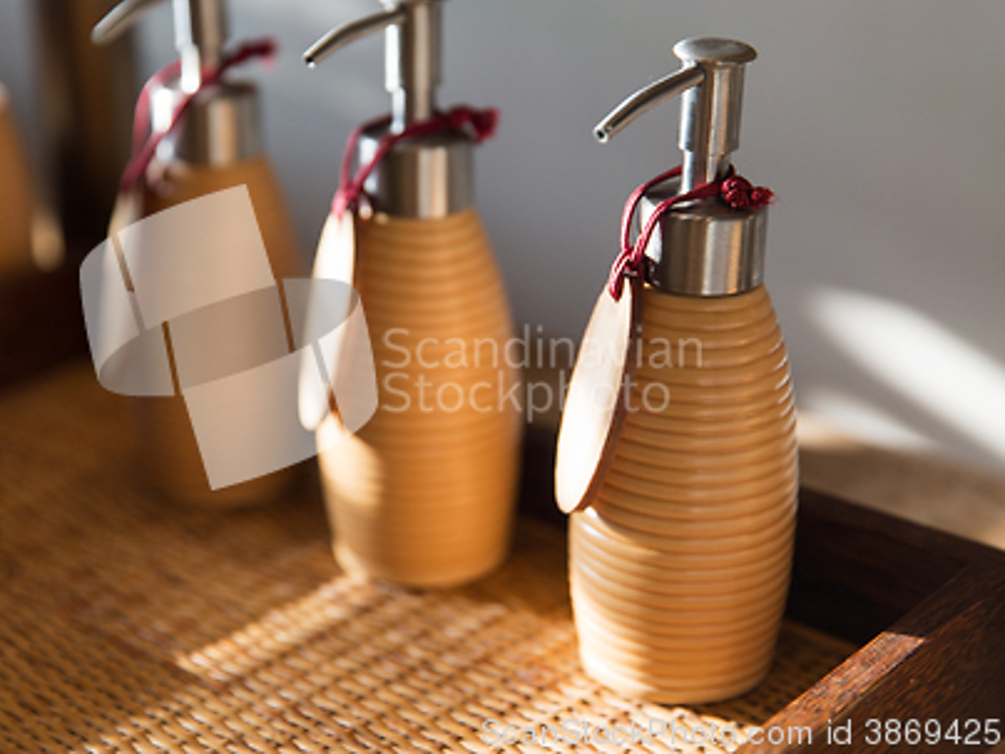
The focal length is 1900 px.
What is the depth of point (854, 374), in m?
0.65
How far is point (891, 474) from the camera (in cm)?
63.6
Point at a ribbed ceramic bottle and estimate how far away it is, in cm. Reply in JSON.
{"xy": [687, 421], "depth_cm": 53.7}
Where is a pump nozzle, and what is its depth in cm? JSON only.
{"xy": [697, 105], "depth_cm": 52.6}
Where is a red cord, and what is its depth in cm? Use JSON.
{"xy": [645, 235], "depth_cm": 53.1}
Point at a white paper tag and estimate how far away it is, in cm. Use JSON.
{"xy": [598, 399], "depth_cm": 54.7}
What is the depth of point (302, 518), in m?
0.69
